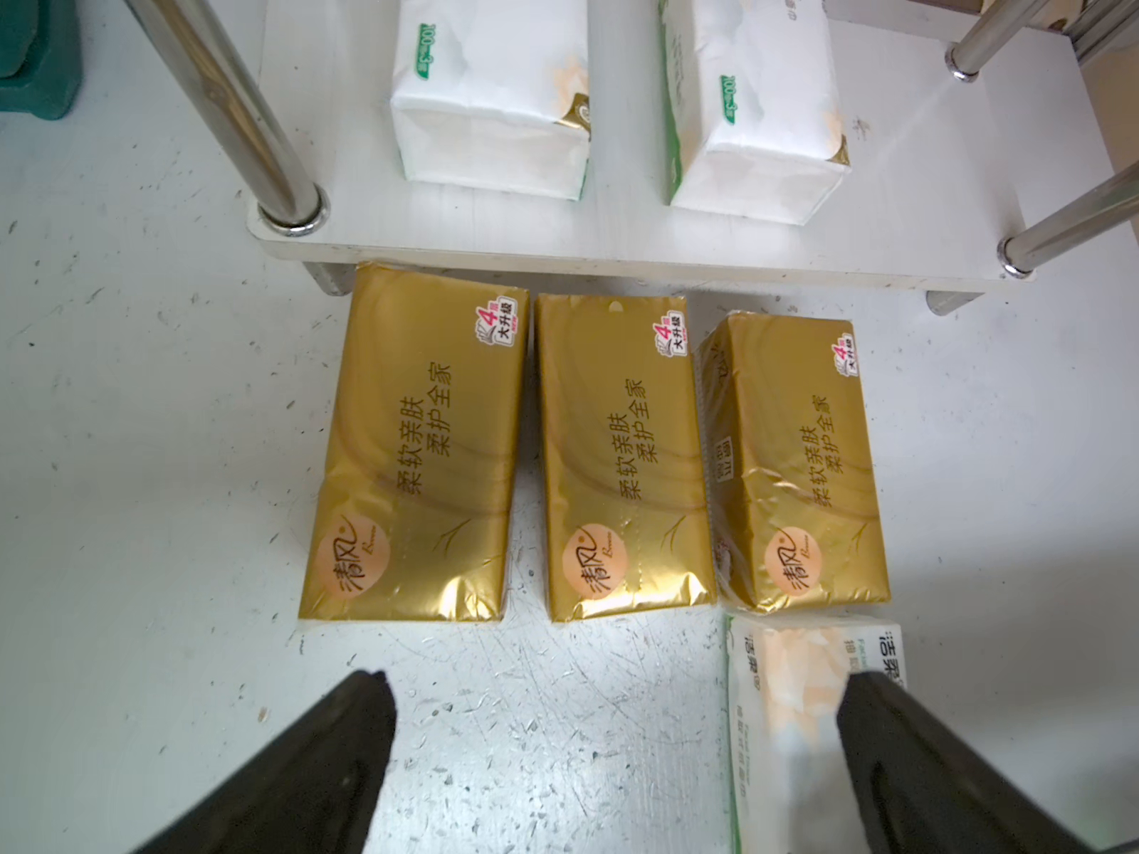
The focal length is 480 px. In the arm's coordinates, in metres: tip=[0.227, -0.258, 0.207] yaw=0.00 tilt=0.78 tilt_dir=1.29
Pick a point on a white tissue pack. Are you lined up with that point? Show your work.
White tissue pack: at (490, 60)
Going straight down, the gripper lands at: (529, 611)
Offset right in the image ≈ -0.038 m
Offset up in the image ≈ 0.225 m
Image right, in the arm's axes = (cos(yaw), sin(yaw)) = (cos(0.00), sin(0.00)) = (1.000, 0.000)
Image up, in the arm's axes = (-sin(yaw), cos(yaw)) = (0.000, 1.000)
Move = offset right × image right + offset up × image up = -0.038 × (1.000, 0.000) + 0.225 × (0.000, 1.000) = (-0.038, 0.225) m
New position = tip + move = (0.227, -0.258) + (-0.038, 0.225) = (0.189, -0.033) m
Distance to move = √((-0.038)² + 0.225²) = 0.228 m
Lined up (within 0.02 m)? 0.228 ≥ 0.02, so no
